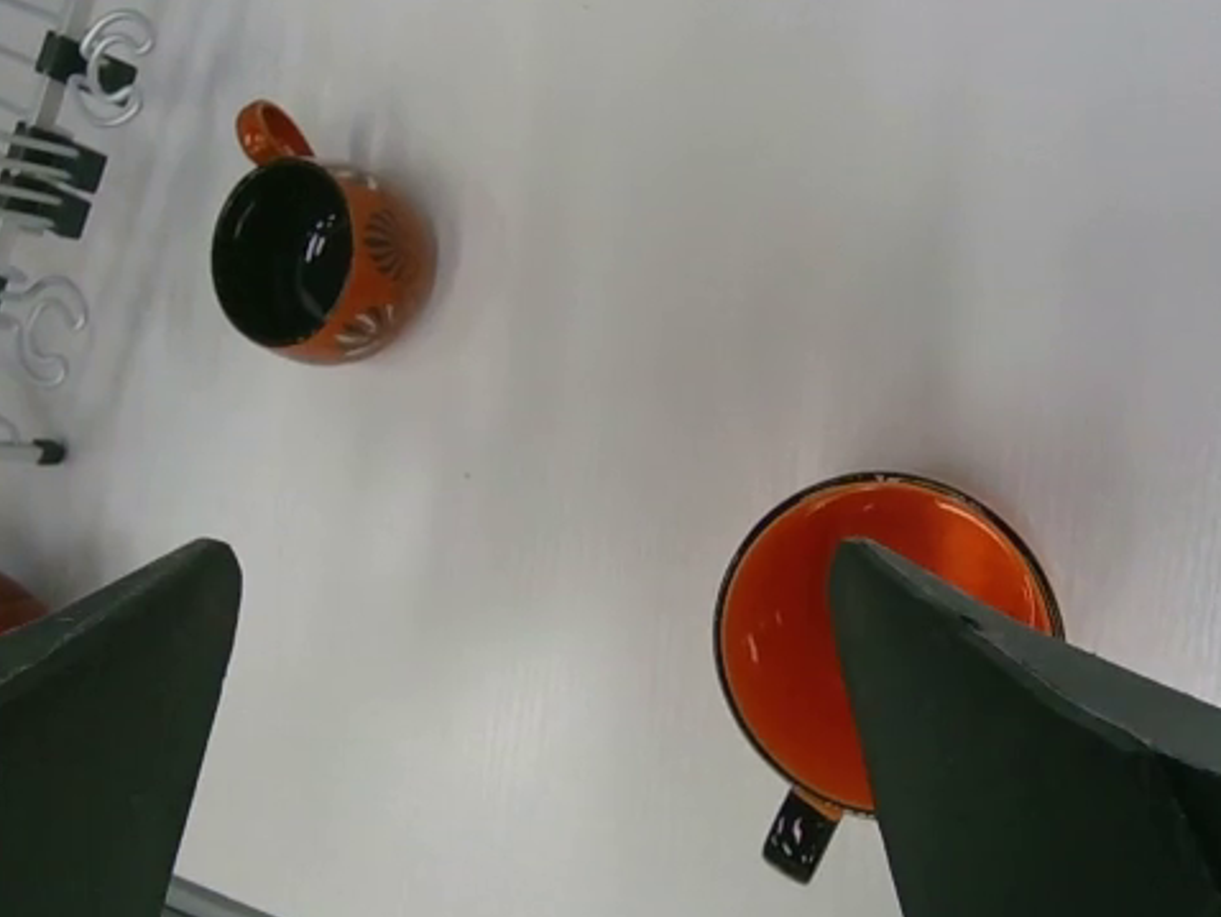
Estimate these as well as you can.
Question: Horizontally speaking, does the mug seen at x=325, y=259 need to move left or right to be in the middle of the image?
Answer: right

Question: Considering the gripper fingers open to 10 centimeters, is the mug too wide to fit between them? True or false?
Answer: False.

